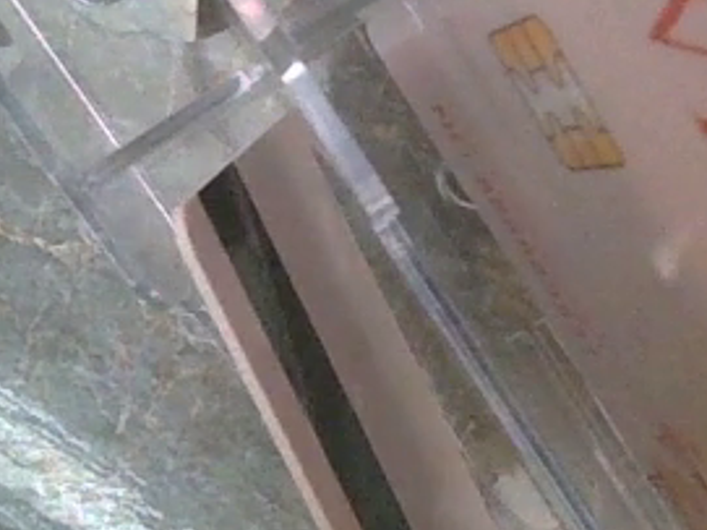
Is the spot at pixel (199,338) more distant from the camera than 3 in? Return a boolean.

true

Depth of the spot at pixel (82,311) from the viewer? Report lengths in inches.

~5 in

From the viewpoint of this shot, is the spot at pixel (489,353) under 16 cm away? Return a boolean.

true

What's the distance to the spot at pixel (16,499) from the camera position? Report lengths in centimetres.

~13 cm

